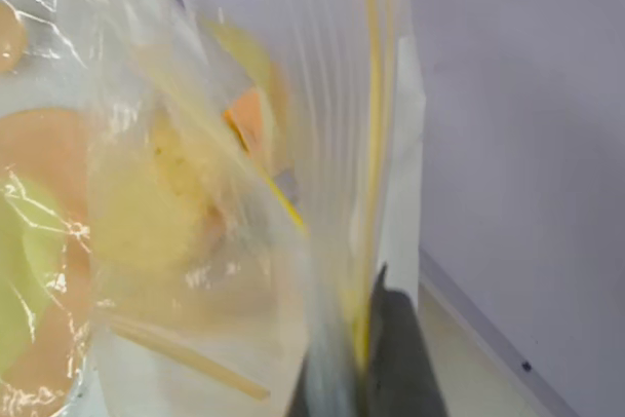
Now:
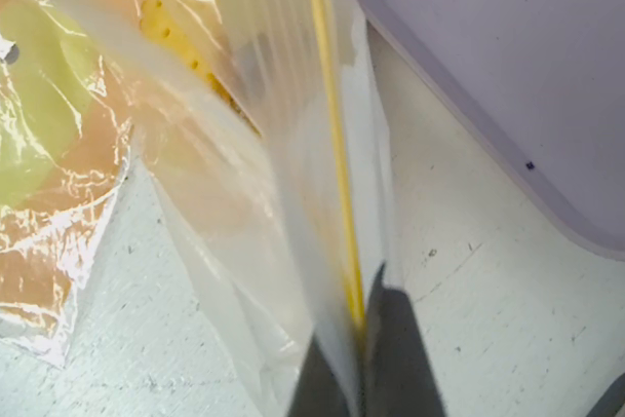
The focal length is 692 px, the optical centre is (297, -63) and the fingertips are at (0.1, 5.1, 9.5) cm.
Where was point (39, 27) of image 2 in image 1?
[2, 218]
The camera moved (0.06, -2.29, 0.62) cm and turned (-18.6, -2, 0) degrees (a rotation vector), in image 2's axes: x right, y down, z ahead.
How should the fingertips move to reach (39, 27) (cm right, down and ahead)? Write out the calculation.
In image 1: (2, 218)
Lens distortion: small, but non-square pixels can throw off triangulation
Depth ≈ 25.8 cm
Right of the camera ≈ -9.7 cm
Down from the camera ≈ 3.1 cm
From the fingertips = (right, down, depth) − fingertips = (-9.7, 3.1, 25.8) − (0.1, 5.1, 9.5) = (-9.8, -2.0, 16.3) cm
If I closed now, would that point be between the fingertips? no
